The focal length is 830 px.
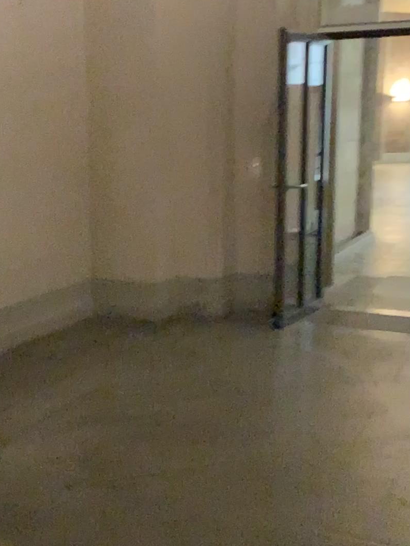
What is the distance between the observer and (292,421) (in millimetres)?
4205

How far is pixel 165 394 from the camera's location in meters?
4.57

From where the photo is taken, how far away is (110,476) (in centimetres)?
356

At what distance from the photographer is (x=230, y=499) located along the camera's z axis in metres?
3.36

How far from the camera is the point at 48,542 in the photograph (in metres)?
2.98

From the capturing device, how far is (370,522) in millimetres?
3184
